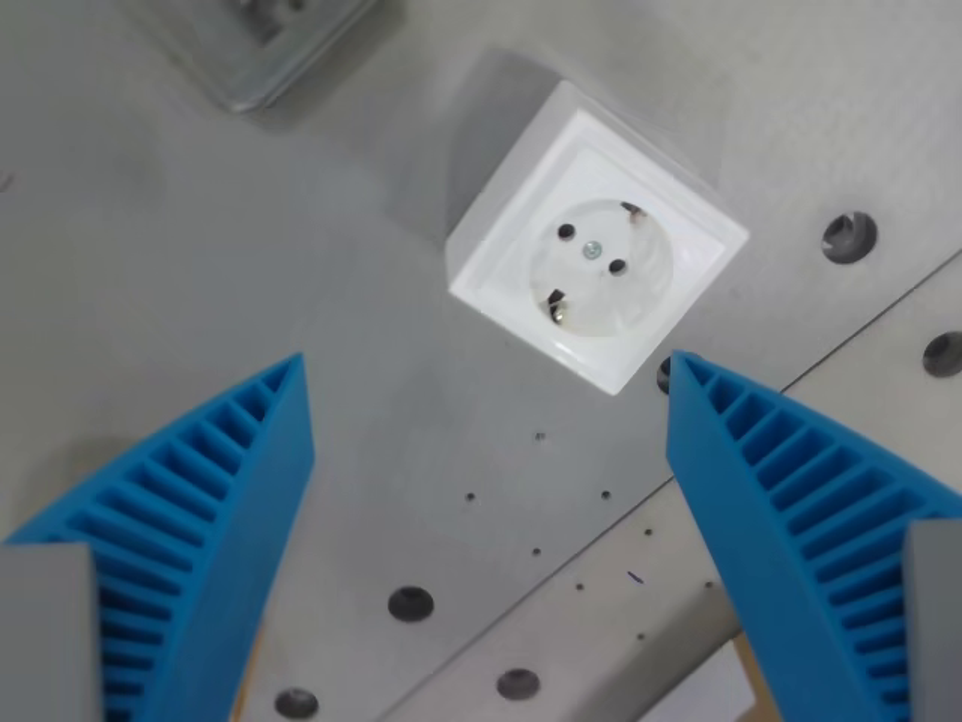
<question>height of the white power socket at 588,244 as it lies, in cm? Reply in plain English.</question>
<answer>Its top is 5.1 centimetres up.</answer>
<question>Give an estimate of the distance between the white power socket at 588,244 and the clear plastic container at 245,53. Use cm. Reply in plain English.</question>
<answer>Roughly 11.0 centimetres in a straight line.</answer>
